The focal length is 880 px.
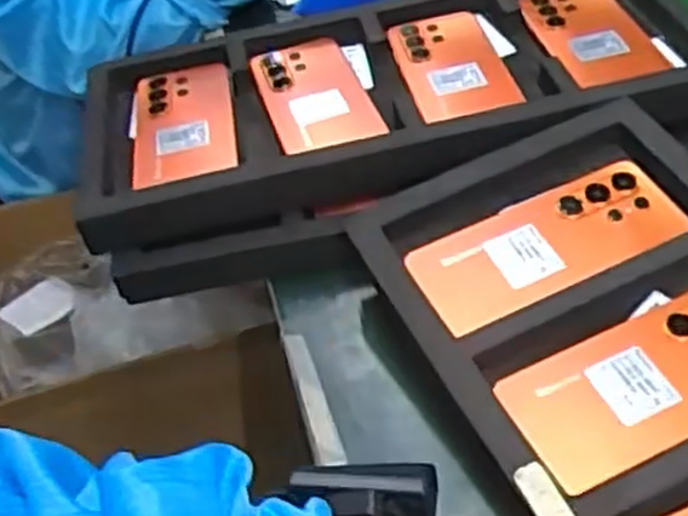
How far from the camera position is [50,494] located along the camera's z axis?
0.382 metres

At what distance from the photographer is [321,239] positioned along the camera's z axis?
59.6 centimetres

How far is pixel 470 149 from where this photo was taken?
59.5 centimetres

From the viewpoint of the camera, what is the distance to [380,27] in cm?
75.2

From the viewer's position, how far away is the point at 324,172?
60.3 centimetres

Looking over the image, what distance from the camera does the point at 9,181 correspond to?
121.9 cm

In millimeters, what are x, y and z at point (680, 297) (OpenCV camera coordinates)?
(196, 23, 504)

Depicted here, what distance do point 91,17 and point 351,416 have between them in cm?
54.9

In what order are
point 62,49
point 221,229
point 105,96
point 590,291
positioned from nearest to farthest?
point 590,291 < point 221,229 < point 105,96 < point 62,49

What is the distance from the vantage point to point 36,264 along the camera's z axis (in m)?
1.129

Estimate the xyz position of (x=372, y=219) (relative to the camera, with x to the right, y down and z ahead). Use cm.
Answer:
(1.8, -2.4, 56.1)

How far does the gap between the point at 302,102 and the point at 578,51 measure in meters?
0.224

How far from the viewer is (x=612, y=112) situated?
0.594 m

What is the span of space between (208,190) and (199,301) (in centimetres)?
52.2

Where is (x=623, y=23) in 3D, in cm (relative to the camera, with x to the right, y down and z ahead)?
(23.1, -19.4, 71.7)

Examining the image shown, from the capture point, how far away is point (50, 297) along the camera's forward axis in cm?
109.0

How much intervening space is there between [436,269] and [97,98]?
35.6 centimetres

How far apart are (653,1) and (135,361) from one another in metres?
0.596

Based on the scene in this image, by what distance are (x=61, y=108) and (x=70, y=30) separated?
0.804ft

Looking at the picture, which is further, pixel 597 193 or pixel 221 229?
pixel 221 229

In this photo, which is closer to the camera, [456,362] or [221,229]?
[456,362]

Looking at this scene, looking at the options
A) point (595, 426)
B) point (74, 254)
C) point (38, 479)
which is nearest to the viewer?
point (38, 479)

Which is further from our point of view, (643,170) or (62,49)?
(62,49)
